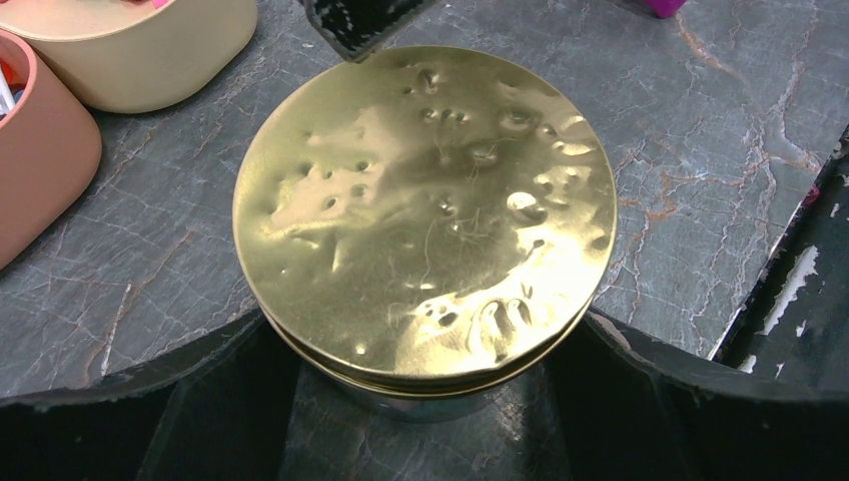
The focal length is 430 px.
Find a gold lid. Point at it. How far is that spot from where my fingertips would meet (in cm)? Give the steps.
Where the fingertips would meet: at (425, 296), depth ≈ 14.9 cm
Gold lid: at (426, 194), depth ≈ 9.1 cm
Ahead = object depth - fingertip depth = 9.1 - 14.9 = -5.8 cm
Right of the fingertips ≈ 0.1 cm
Down from the fingertips ≈ -2.8 cm
Straight-line distance = √(ahead² + right² + down²) = √((-5.8)² + 0.1² + (-2.8)²) = 6.4 cm
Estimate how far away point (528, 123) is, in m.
0.100
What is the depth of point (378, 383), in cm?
8.0
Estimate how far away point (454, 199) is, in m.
0.090
